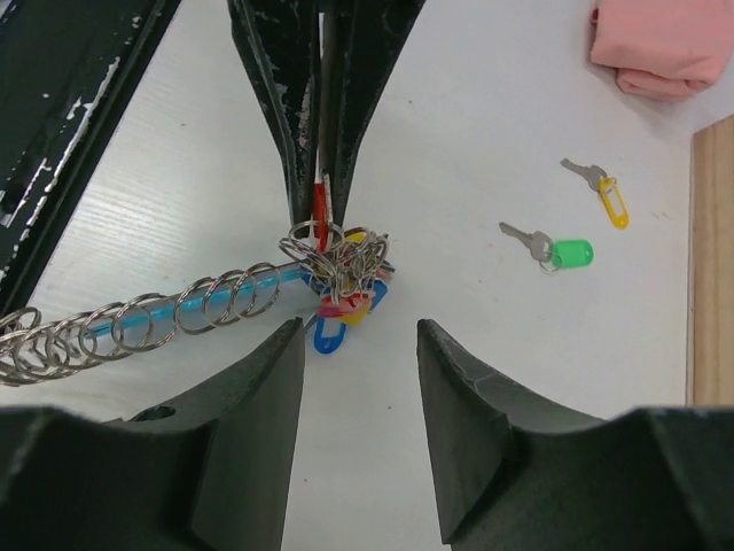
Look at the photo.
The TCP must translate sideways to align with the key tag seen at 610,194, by 23 centimeters to the right.
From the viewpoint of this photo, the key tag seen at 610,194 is 41 centimeters away.
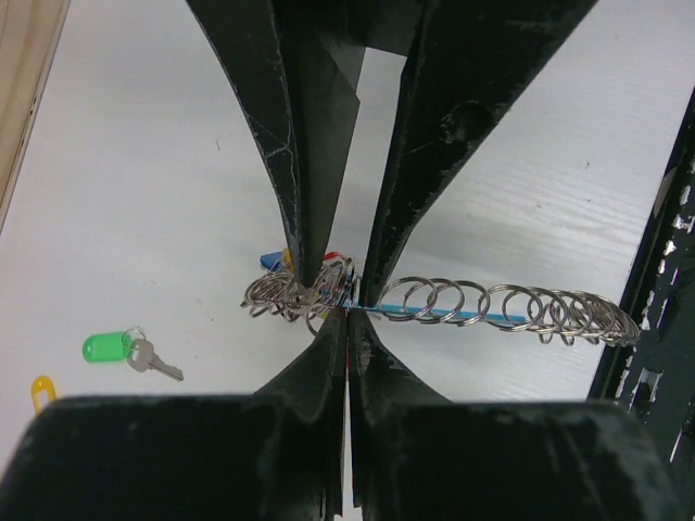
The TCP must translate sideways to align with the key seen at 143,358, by 17 centimeters to the left.
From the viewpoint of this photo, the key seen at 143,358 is 34 centimeters away.
